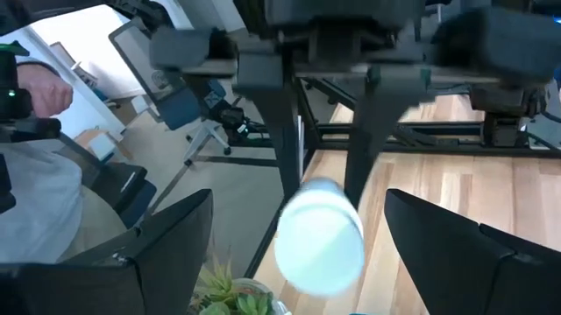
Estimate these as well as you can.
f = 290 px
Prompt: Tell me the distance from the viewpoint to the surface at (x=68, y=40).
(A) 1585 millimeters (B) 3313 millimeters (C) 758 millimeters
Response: B

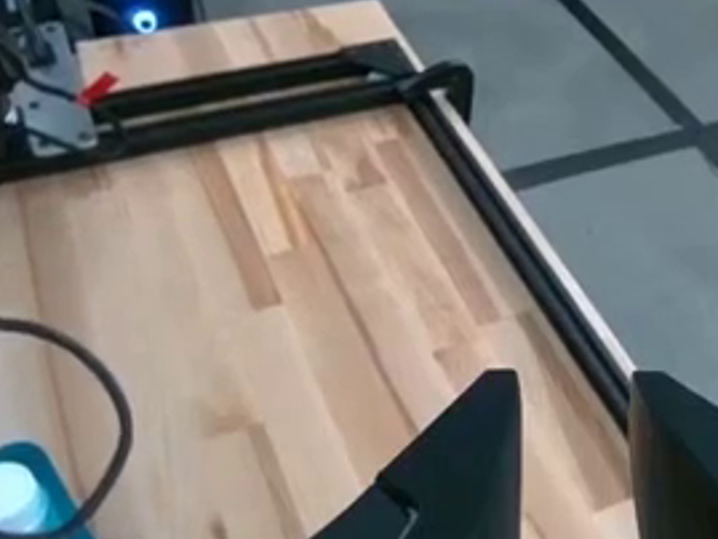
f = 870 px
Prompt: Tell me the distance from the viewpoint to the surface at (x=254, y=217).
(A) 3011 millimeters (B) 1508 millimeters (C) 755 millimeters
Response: C

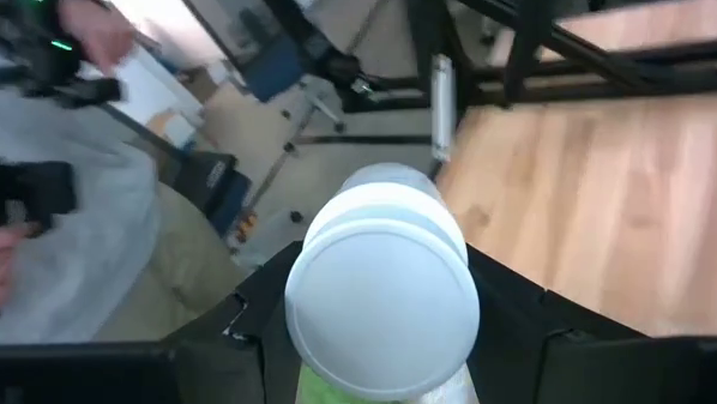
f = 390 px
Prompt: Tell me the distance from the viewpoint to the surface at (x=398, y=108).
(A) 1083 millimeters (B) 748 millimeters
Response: B

